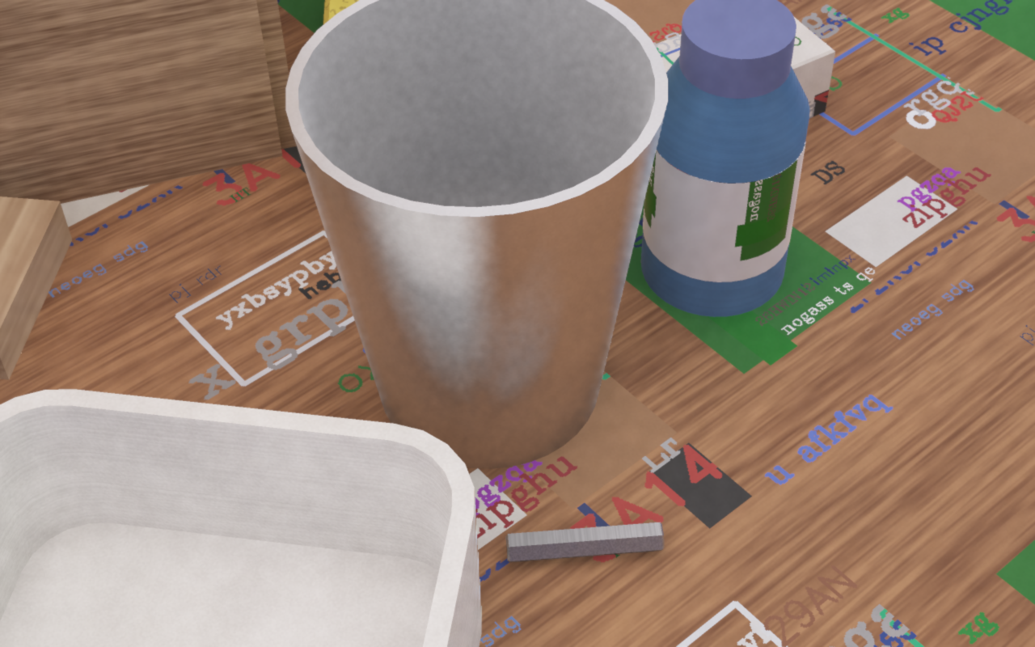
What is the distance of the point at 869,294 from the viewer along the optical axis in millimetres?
467

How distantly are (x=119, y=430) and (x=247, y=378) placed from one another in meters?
0.072

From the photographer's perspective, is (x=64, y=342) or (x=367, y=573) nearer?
(x=367, y=573)

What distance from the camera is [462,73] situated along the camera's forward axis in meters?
0.412

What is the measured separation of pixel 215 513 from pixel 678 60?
0.567 feet

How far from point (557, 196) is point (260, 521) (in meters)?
0.124

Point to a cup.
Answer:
(481, 130)

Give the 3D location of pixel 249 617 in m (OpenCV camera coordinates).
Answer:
(-0.068, 0.074, 0.391)

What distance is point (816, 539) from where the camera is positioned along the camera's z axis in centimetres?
40.8

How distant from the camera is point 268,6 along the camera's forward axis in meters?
0.474

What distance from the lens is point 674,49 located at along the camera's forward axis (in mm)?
505

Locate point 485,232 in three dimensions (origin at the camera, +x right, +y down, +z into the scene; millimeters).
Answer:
(-7, -20, 341)

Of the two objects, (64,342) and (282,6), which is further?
(282,6)

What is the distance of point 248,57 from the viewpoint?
48.1 centimetres

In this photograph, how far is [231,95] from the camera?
489 millimetres

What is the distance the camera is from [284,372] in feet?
1.476

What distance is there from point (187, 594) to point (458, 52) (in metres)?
0.157

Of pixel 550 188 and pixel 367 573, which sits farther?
pixel 550 188
